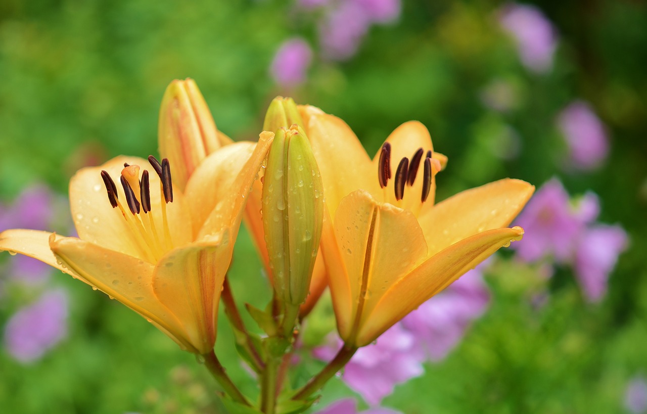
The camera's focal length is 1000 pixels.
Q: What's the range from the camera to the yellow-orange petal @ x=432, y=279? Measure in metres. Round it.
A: Around 0.43 metres.
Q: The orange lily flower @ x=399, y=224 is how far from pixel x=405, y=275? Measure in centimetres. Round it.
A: Around 3 centimetres.
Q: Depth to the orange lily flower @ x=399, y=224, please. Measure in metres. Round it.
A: Around 0.43 metres.
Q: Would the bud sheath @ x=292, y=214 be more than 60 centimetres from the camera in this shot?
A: No.
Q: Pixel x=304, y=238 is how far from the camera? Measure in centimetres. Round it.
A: Around 43 centimetres.
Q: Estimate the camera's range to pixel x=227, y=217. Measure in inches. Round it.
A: Around 17 inches.
